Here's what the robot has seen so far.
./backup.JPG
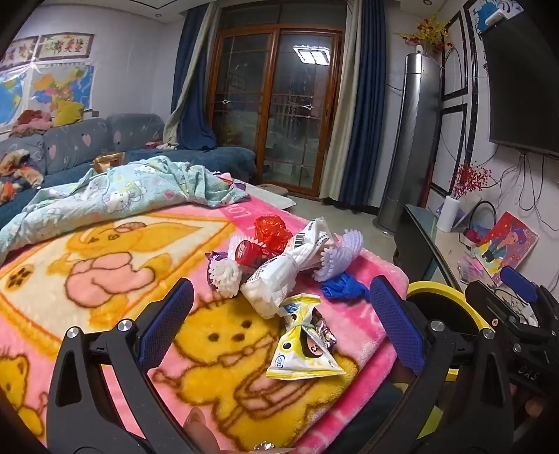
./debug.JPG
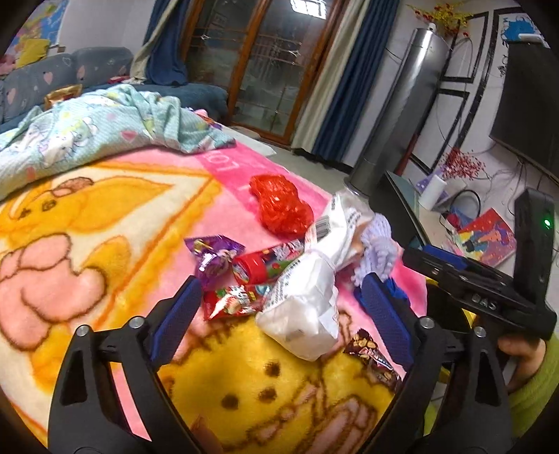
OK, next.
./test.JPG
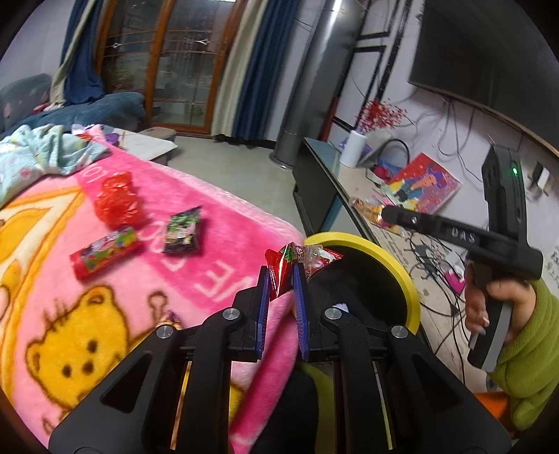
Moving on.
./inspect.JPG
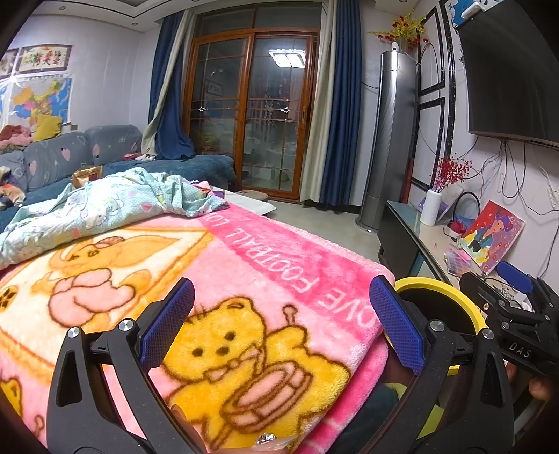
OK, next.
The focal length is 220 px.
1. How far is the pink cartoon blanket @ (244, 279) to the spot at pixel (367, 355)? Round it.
22 cm
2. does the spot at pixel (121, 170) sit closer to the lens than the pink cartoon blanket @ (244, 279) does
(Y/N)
N
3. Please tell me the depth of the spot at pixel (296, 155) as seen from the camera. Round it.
241 cm
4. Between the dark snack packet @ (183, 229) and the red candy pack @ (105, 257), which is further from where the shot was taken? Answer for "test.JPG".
the dark snack packet
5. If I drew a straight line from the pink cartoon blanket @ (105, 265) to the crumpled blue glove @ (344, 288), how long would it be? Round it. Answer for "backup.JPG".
39 cm
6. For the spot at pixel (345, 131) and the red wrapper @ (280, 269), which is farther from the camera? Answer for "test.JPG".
the spot at pixel (345, 131)
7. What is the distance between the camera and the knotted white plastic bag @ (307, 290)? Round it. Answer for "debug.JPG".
13 cm
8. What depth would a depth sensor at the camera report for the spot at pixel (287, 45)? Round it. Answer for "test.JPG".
150 cm
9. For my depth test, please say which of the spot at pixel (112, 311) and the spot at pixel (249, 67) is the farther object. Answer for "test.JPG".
the spot at pixel (249, 67)
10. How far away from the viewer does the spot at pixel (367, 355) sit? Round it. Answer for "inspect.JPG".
24 cm
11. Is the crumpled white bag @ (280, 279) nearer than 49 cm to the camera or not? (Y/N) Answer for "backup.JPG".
Y
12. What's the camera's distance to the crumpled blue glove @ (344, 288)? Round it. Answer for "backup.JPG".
28 cm
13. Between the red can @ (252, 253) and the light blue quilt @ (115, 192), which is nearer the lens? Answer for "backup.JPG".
the red can
